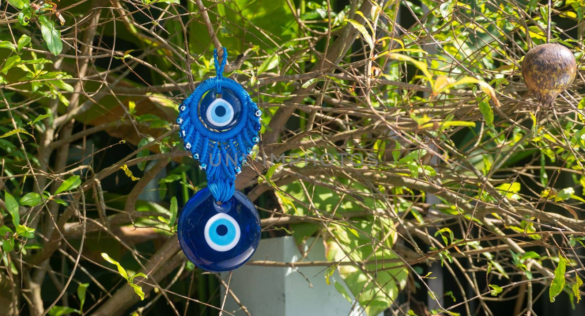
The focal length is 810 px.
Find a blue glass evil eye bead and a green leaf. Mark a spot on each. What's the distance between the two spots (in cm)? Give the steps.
Blue glass evil eye bead: pixel (219, 231), depth ~ 73.3 cm
Green leaf: pixel (557, 280), depth ~ 77.2 cm
Offset across the image ~ 32.5 cm
Depth offset = 77.2 - 73.3 = 3.9 cm
Total distance = sqrt(offset across the image**2 + depth offset**2) = sqrt(32.5**2 + 3.9**2) = 32.7 cm
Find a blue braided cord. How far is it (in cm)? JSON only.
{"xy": [220, 139], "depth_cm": 73.5}
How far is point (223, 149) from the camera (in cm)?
74.2
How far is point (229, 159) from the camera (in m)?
0.743
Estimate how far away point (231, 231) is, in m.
0.737
